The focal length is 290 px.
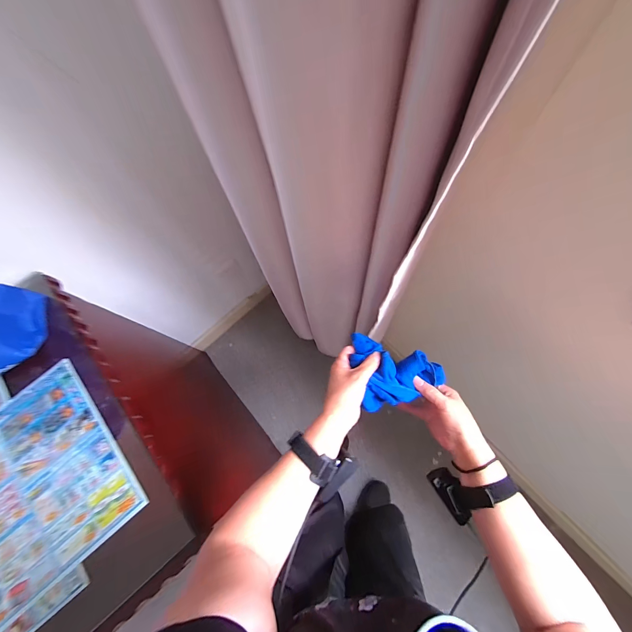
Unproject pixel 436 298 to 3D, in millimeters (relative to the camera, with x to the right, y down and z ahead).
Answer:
(334, -48, 795)

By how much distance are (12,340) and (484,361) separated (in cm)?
99.5

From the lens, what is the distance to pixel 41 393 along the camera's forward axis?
1.602 ft

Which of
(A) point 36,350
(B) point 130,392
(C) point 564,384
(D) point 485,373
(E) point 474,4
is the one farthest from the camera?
(B) point 130,392

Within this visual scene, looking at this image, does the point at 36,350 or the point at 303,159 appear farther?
the point at 36,350

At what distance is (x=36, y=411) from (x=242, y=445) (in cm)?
72.4

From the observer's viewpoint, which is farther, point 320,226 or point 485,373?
point 485,373

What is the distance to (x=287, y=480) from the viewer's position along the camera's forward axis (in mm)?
358

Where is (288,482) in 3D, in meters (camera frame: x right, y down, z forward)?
(-0.034, 0.207, 0.358)

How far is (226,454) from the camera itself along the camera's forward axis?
3.466 ft

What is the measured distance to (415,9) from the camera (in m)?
0.184

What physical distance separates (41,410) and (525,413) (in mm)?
985

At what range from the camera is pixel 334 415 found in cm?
38.2

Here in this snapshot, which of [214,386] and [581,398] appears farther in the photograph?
[214,386]

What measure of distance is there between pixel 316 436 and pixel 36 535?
458mm

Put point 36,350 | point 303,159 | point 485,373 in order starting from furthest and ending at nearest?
point 485,373, point 36,350, point 303,159

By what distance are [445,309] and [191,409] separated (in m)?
0.947

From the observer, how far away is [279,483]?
0.351m

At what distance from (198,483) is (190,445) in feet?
0.411

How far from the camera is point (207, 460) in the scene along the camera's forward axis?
1.018 m

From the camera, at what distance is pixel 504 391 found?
2.398 feet

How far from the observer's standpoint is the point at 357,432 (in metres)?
1.125

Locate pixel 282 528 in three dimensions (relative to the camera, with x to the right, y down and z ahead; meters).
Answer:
(-0.040, 0.250, 0.338)
